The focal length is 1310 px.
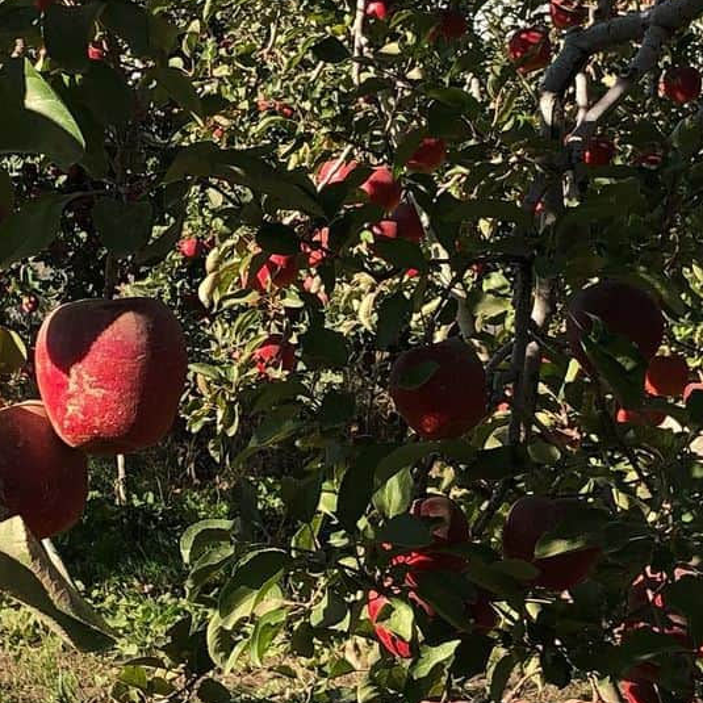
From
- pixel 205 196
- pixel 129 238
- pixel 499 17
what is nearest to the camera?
pixel 129 238

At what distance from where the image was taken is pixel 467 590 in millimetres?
1227

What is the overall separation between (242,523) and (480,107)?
59cm

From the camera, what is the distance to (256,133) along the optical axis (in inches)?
121

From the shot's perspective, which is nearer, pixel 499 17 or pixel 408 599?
pixel 408 599

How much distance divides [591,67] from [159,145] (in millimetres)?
2115

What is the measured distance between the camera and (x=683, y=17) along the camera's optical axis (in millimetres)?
1515

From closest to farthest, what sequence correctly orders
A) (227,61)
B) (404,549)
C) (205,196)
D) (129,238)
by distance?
(129,238) → (404,549) → (205,196) → (227,61)

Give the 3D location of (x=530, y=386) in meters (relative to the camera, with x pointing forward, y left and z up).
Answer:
(1.32, -0.18, -0.03)

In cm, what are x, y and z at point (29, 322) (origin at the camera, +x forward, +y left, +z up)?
(705, 176, 16)

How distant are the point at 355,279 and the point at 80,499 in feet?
5.29

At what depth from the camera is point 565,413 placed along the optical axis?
1.78 meters

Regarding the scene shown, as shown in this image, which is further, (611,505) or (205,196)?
(205,196)

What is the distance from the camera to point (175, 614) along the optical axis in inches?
214

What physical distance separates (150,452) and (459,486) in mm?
5951

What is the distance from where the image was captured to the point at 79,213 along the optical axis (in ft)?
19.5

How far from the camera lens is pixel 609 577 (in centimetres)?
143

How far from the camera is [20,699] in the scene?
4.73 metres

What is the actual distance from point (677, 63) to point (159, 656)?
7.42ft

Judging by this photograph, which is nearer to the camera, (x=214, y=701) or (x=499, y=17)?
(x=214, y=701)

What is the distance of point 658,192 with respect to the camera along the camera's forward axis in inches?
63.3

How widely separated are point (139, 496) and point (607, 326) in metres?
6.31

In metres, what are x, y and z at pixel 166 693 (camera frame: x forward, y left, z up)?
(1.41, 0.20, -0.37)
